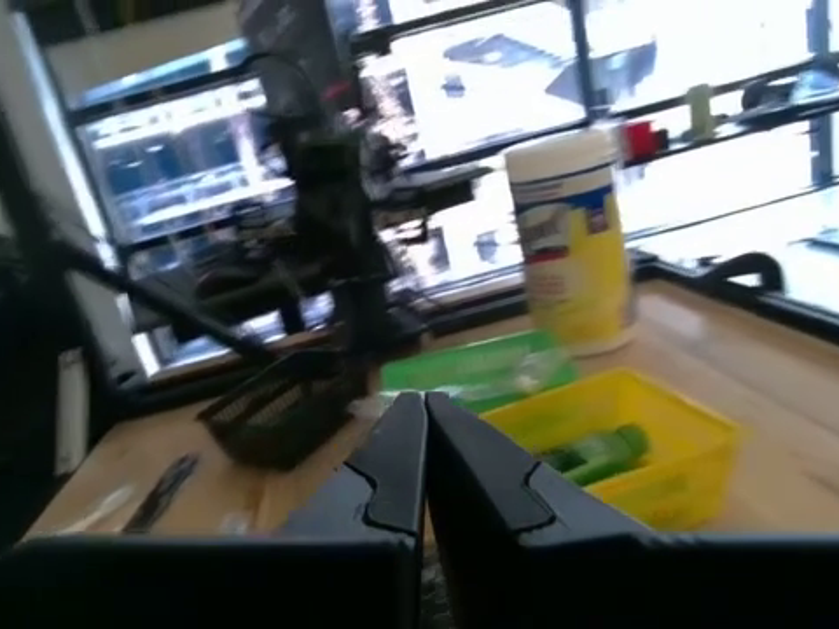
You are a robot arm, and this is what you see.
Q1. How much is the width of the tall white plastic canister?
(a) 93 mm (b) 184 mm (c) 47 mm
A1. (a) 93 mm

Q2. Say the depth of the yellow basket.
(a) 540 mm (b) 308 mm
A2. (b) 308 mm

Q3. How much distance separates the camera from the tall white plastic canister?
(a) 827 mm (b) 516 mm (c) 202 mm (d) 323 mm
A3. (b) 516 mm

